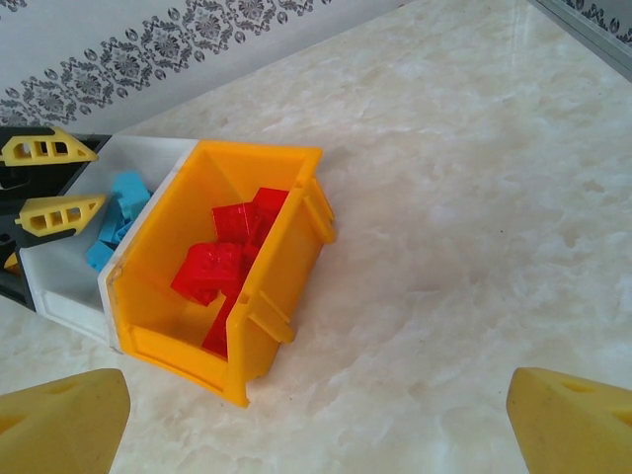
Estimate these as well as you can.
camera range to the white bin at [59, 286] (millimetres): 358
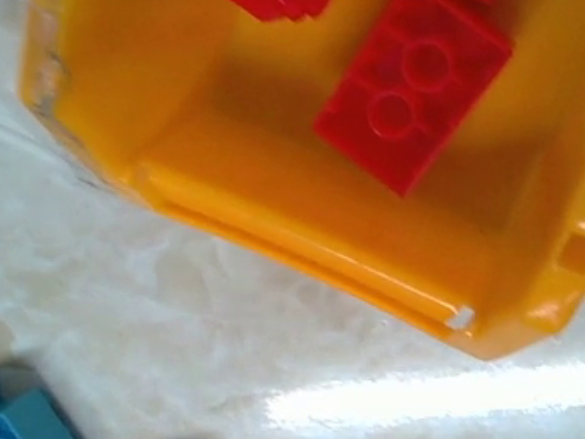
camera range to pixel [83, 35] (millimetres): 145
